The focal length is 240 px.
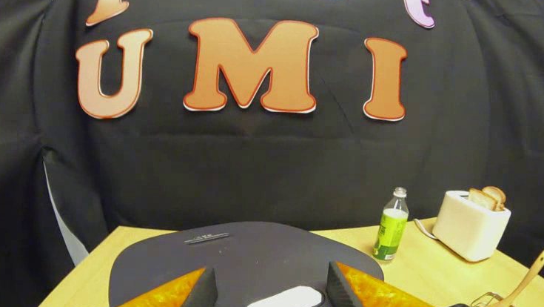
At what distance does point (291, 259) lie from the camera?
200 mm

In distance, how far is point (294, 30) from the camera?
594mm

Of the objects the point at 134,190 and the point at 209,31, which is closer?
the point at 209,31

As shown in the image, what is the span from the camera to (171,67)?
0.59 m

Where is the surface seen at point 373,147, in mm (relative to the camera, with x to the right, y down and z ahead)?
(319, -24, 699)

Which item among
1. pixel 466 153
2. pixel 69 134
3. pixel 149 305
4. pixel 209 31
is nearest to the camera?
pixel 149 305

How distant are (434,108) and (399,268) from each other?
2.034ft

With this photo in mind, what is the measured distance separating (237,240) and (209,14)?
0.67 meters

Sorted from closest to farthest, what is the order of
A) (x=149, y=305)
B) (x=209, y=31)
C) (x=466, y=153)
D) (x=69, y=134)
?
(x=149, y=305) → (x=209, y=31) → (x=69, y=134) → (x=466, y=153)

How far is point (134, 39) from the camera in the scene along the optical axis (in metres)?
0.55

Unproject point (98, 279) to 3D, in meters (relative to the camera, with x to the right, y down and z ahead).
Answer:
(-0.381, 0.305, 0.342)

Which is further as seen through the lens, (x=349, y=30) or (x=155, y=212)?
(x=155, y=212)

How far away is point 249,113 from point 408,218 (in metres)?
0.72

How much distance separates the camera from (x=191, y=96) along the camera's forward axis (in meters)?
0.61

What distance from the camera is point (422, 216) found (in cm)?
77.8

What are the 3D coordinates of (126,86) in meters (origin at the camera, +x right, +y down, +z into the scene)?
(-0.429, -0.237, 0.588)

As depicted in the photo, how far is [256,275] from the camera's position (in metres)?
0.17

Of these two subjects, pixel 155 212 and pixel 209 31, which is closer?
pixel 209 31

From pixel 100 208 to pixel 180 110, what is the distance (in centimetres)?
61.4

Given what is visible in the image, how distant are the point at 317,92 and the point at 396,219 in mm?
430

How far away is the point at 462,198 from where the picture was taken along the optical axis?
0.49 meters

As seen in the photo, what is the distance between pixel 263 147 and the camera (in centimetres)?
66.2

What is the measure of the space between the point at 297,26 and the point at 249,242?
2.104ft
